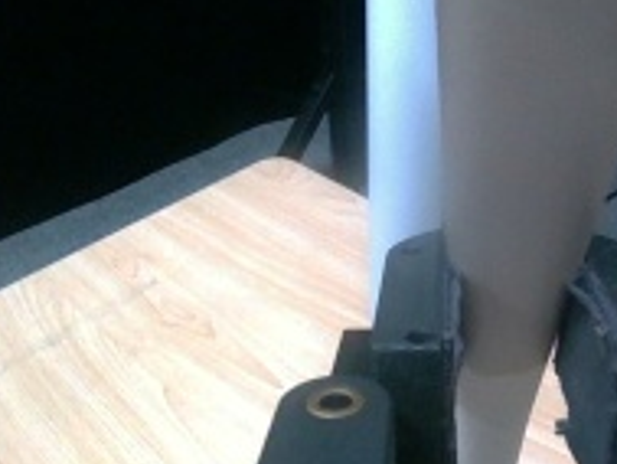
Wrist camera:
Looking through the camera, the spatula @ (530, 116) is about 68 millimetres away.
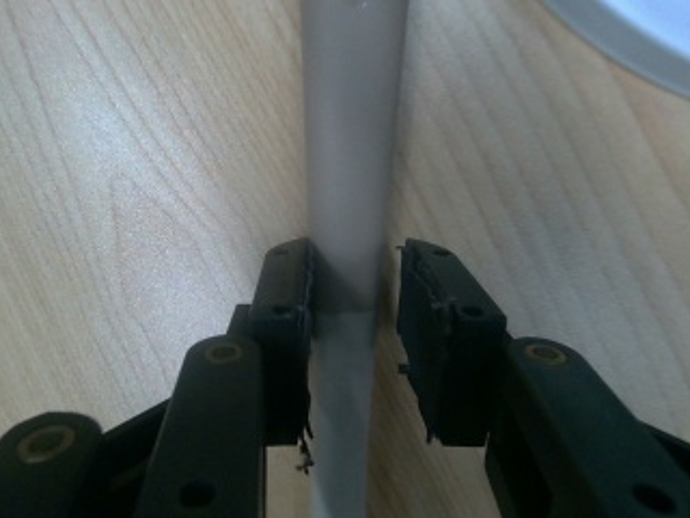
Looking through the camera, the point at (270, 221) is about 112 millimetres away.
